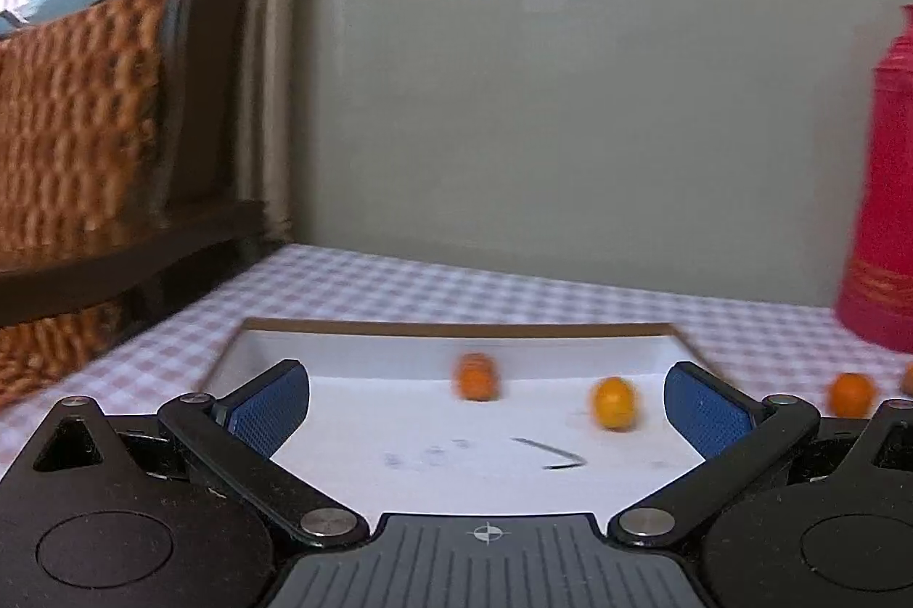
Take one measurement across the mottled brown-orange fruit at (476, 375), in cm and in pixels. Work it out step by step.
Physical size ≈ 3.4 cm
Endpoints: (476, 352), (476, 400)
Apparent size = 400 − 352 = 48 px
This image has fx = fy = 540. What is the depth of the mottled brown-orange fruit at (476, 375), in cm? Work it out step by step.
Distance from the camera = focal length × physical size / apparent size = 540 × 3.4 / 48 = 38.2 cm
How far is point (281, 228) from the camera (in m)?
0.70
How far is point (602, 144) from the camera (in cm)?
62.2
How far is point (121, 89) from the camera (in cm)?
53.3
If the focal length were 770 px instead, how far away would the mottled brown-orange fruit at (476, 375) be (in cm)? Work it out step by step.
Distance from the camera = focal length × physical size / apparent size = 770 × 3.4 / 48 = 54.5 cm
